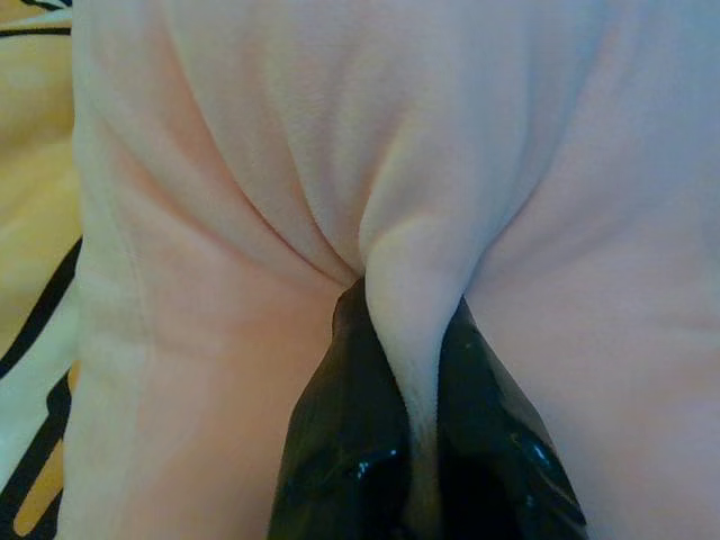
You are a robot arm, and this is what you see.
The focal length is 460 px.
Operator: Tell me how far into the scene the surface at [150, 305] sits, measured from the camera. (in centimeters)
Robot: approximately 10.0 cm
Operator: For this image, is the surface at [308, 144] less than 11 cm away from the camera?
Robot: yep
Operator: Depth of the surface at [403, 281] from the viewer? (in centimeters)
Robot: approximately 7.0 cm
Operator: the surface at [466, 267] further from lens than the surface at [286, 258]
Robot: nope
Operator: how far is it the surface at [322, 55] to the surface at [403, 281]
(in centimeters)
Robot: approximately 3.6 cm
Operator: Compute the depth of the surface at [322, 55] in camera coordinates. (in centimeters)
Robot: approximately 6.9 cm
